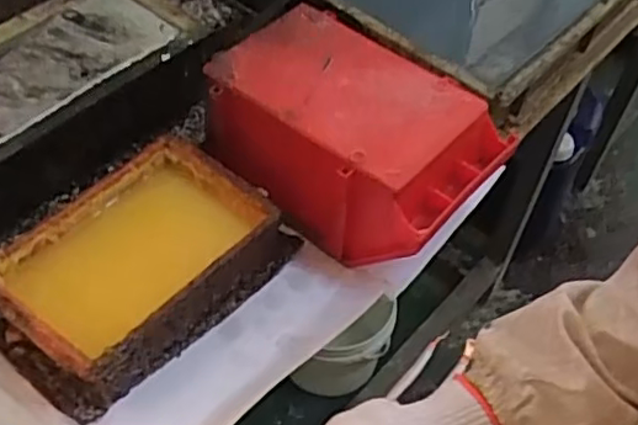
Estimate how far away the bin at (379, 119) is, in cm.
65.6
